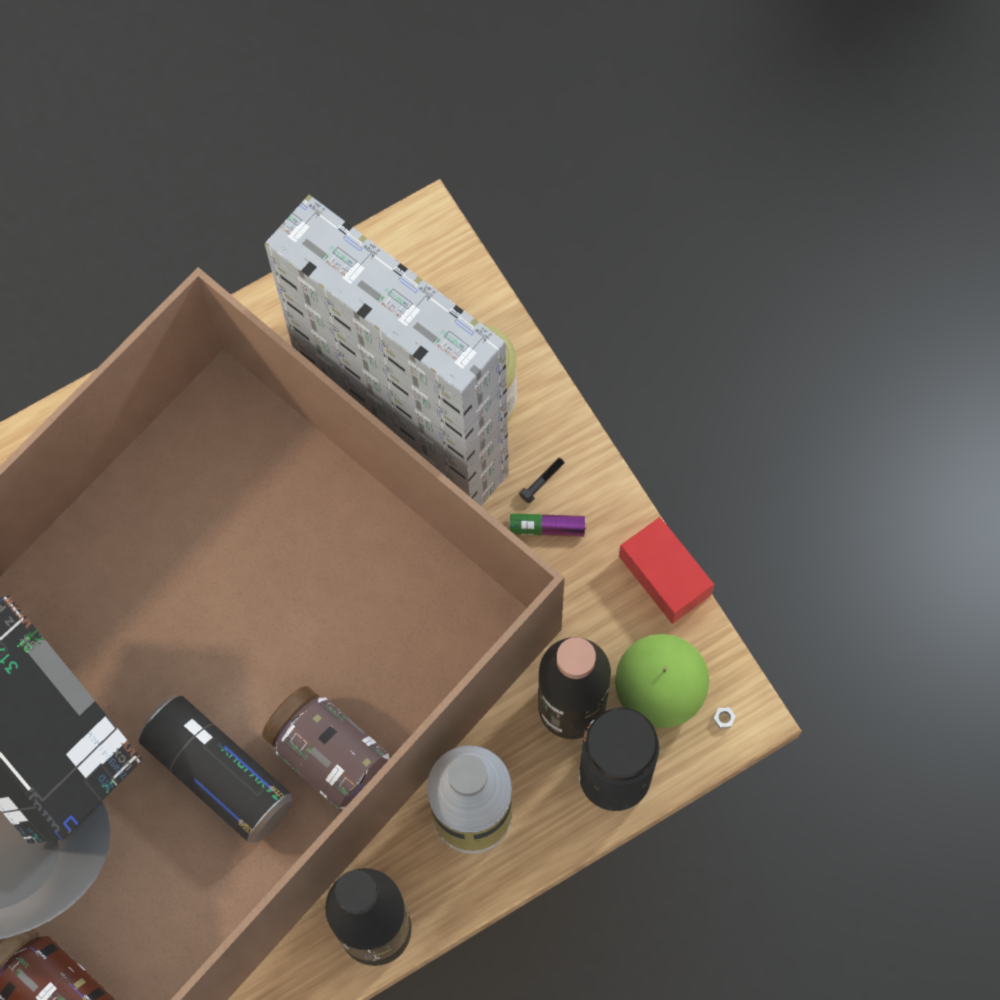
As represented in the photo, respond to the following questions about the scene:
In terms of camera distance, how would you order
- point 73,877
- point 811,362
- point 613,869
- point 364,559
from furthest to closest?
point 811,362, point 613,869, point 364,559, point 73,877

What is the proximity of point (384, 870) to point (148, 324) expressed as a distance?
49.1cm

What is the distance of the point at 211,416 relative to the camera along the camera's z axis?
6.713 feet

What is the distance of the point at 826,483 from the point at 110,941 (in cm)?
123.6

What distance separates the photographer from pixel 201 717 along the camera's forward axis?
192.4 centimetres

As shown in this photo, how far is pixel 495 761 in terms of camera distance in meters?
1.818

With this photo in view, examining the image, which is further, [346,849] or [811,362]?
[811,362]

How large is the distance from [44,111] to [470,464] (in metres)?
1.337

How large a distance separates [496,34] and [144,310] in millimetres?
587

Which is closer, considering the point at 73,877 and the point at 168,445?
the point at 73,877

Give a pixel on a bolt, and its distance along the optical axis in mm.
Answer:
[540,481], 2017 mm

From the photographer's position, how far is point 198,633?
1.987 meters

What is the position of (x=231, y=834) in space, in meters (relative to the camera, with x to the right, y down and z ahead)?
(-0.224, 0.279, 1.935)

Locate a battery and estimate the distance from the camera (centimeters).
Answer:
(547, 525), 199.7 centimeters

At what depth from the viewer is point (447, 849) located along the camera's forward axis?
6.341 ft

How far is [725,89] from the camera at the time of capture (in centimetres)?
299.9

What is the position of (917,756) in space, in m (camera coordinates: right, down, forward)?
(0.493, 0.303, 2.736)

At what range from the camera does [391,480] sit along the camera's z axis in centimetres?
198.5

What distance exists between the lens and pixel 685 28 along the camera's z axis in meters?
3.026
